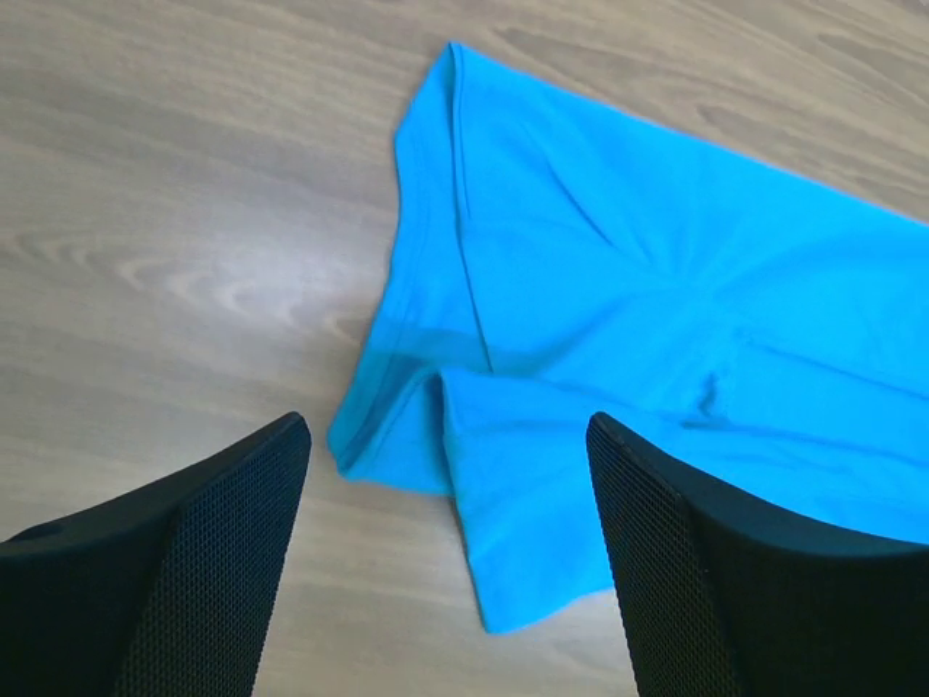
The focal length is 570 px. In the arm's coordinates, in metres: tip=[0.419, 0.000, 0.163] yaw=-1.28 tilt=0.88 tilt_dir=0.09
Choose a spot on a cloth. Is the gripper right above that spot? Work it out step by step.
Cloth: pixel (595, 260)
Going straight down, the gripper lands at: (398, 392)
Gap right in the image ≈ 0.111 m
Gap up in the image ≈ 0.067 m
Image right, in the arm's axes = (cos(yaw), sin(yaw)) = (cos(-1.28), sin(-1.28)) = (0.287, -0.958)
Image up, in the arm's axes = (-sin(yaw), cos(yaw)) = (0.958, 0.287)
Move = gap right × image right + gap up × image up = 0.111 × (0.287, -0.958) + 0.067 × (0.958, 0.287) = (0.096, -0.087) m
Target = tip + move = (0.419, 0.000) + (0.096, -0.087) = (0.515, -0.087) m
Length of the move = √(0.096² + (-0.087)²) = 0.130 m
Lined up (within 0.02 m)? 0.130 ≥ 0.02, so no
